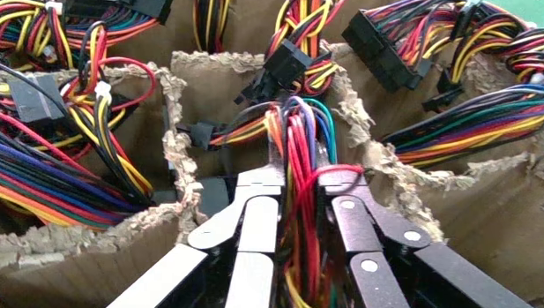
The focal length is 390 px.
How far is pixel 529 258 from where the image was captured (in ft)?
0.72

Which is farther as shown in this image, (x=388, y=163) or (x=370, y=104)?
(x=370, y=104)

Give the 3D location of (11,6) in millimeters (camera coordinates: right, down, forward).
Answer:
(-126, -71, 183)

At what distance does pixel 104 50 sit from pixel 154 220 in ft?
0.24

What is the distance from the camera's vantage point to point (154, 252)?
172 millimetres

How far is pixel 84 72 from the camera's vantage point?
159 millimetres

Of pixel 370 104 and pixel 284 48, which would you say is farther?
pixel 370 104

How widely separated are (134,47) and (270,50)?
11.1cm

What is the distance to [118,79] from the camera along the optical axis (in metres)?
0.20

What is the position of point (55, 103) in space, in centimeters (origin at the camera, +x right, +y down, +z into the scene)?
(-8.6, -2.0, 15.2)

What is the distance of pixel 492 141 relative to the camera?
0.640 feet

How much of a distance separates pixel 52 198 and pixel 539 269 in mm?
248

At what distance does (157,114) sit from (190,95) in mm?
22

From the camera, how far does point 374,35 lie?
0.22 meters

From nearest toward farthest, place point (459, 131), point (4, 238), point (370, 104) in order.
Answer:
point (4, 238)
point (459, 131)
point (370, 104)

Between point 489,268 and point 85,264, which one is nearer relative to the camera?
point 85,264

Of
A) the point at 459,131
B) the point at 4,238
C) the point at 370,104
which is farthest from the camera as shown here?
the point at 370,104

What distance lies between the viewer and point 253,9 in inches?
10.71

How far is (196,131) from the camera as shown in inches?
8.15

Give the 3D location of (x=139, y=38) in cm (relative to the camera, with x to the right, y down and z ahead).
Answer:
(-8.9, -7.7, 25.6)

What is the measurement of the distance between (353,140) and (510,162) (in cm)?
8.8

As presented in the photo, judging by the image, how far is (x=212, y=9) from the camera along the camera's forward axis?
248mm

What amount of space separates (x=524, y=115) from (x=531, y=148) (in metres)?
0.04
